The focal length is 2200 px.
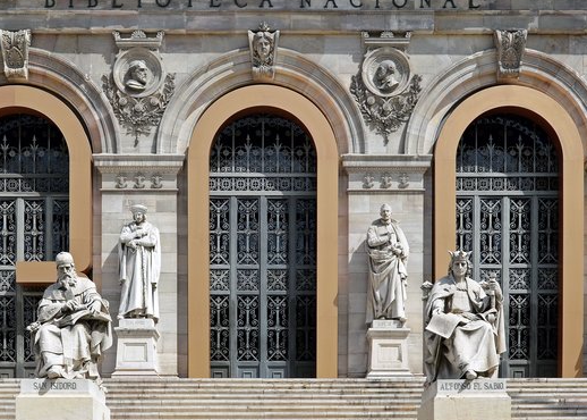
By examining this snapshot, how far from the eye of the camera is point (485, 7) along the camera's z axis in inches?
1676

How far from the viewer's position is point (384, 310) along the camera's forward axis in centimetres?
4123

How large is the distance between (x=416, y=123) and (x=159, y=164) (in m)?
5.00

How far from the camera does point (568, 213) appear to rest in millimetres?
42080

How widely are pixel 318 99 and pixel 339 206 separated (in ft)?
7.01

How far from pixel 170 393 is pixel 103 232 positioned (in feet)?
18.1

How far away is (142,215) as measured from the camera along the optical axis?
134ft

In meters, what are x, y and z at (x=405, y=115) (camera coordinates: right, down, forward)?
(2.15, -1.82, 42.34)

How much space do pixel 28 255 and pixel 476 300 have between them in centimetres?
1213

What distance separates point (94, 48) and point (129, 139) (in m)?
1.92

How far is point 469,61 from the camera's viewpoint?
1676 inches

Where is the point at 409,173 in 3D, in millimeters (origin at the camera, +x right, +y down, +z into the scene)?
(2221, -704, 42048)

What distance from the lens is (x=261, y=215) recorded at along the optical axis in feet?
140

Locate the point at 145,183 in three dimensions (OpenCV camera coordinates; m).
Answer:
(-2.83, -0.51, 42.04)

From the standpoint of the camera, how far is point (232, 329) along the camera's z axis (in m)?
42.4

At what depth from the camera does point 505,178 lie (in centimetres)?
4273

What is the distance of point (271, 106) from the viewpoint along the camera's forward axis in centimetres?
4225

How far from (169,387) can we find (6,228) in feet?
21.3
